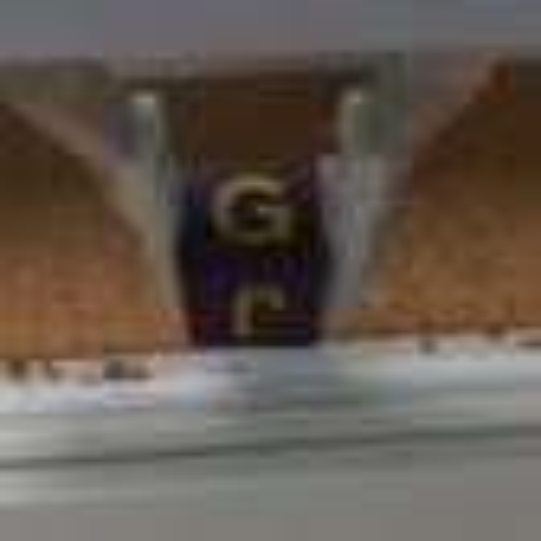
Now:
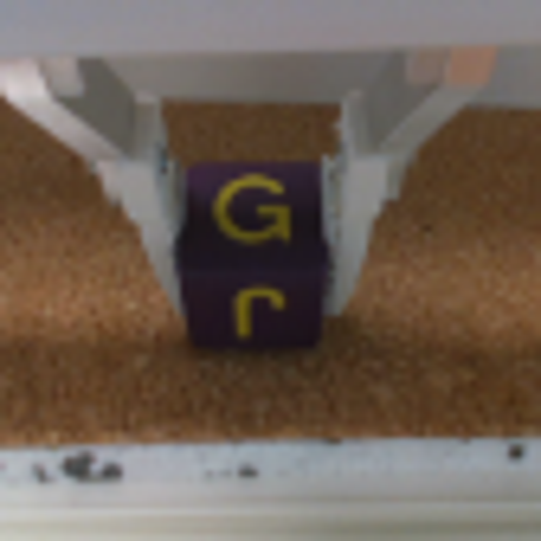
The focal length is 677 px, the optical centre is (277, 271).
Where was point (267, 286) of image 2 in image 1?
moved
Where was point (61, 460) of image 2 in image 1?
[103, 368]
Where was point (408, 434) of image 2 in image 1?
[349, 337]
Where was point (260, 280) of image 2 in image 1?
moved
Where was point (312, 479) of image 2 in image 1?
[282, 373]
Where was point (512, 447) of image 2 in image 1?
[424, 342]
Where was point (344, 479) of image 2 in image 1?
[305, 372]
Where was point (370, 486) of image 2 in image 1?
[323, 375]
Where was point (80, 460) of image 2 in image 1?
[117, 367]
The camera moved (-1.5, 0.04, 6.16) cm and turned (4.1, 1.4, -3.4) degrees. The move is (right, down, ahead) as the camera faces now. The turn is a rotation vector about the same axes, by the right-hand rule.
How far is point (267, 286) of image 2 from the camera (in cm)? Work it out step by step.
Same point in image 1: it moved, so can't triangulate
Estimated depth ≈ 16.9 cm
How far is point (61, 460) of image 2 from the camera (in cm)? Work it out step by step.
Same point in image 1: (103, 368)
Lens distortion: small
Corrected for the turn = (103, 368) rotated by (-4.1, -1.4, 3.4) degrees = (76, 408)
Parallax in y = 408 - 460 = -52 px
Pixels from centre = 408 - 271 = 137 px
Depth = (focal length * move down - pixels from centre * move ahead) / parallax = (677 * 0.04 - 137 * 6.16) / (-52) = (27.08 - 843.92) / (-52) = -816.84 / (-52) = 15.7 cm
